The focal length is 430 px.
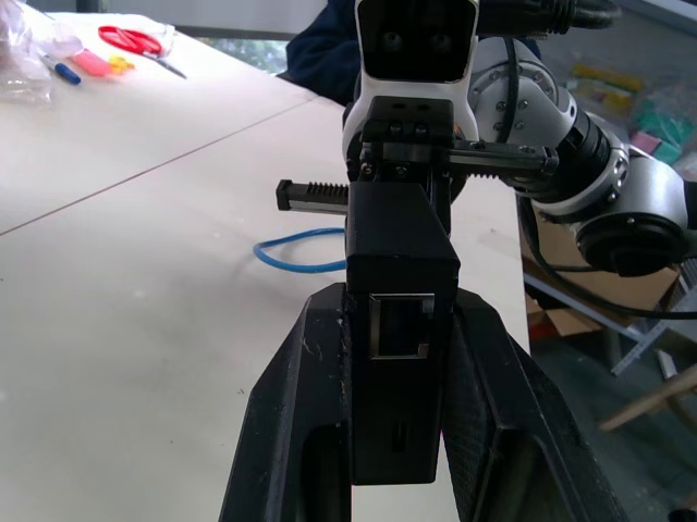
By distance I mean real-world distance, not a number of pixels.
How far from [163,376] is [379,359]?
0.198m

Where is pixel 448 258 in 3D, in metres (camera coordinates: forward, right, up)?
(0.078, 0.018, 0.001)

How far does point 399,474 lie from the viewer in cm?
9.1

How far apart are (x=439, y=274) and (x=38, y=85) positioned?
0.501 m

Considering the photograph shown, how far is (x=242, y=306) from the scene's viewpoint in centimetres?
29.9

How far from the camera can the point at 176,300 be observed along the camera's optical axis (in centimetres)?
28.3

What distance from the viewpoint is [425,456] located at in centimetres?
9.0

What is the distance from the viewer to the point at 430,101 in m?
0.161

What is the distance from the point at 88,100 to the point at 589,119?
475 mm

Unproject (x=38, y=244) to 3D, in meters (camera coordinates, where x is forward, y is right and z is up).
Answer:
(0.282, -0.206, 0.012)

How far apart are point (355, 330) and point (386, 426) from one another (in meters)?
0.023

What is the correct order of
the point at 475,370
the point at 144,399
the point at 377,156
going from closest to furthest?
the point at 475,370
the point at 377,156
the point at 144,399

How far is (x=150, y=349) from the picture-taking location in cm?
24.9

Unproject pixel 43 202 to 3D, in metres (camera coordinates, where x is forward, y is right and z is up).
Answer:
(0.312, -0.224, 0.044)

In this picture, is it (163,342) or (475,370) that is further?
(163,342)

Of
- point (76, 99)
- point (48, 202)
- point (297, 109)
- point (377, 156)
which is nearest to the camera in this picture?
point (377, 156)

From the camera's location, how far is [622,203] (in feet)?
0.878

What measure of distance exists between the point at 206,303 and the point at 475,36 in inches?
8.90

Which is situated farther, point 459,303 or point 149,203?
point 149,203

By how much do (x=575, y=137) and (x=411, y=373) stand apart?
22.9cm

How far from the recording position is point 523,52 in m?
0.232

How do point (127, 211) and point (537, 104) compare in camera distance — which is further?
point (127, 211)

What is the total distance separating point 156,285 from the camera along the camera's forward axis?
288 millimetres
